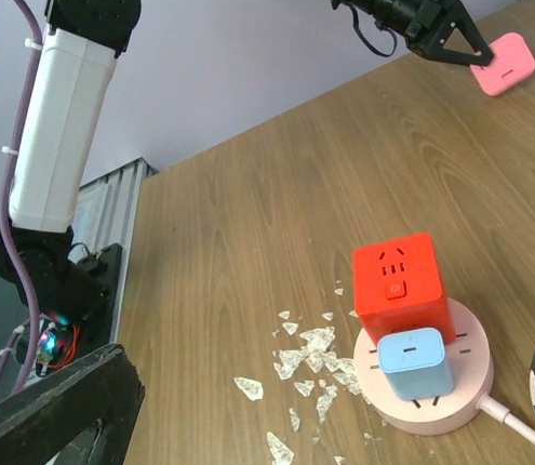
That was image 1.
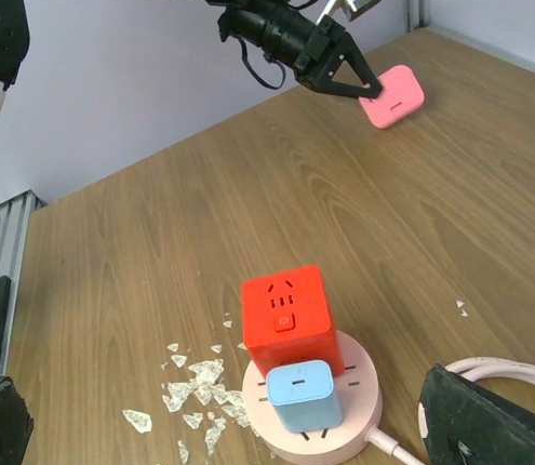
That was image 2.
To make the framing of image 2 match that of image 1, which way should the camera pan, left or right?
Left.
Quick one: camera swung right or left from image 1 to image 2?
Right.
